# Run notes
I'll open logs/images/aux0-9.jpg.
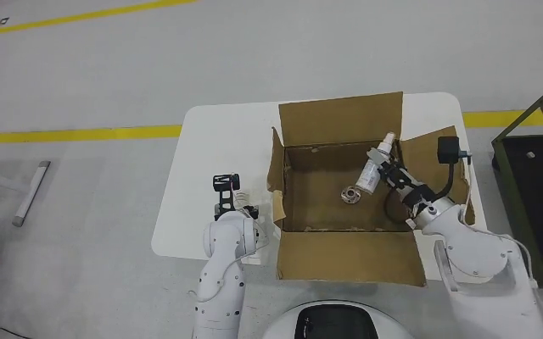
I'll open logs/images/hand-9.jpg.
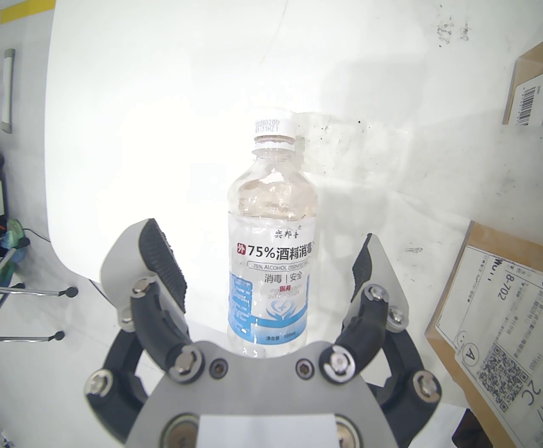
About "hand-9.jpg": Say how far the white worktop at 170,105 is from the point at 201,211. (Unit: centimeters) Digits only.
10.4
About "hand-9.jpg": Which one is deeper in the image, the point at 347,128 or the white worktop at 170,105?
white worktop at 170,105
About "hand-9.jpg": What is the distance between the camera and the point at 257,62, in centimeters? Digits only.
16.3
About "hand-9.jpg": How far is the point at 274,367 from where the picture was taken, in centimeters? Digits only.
5.6
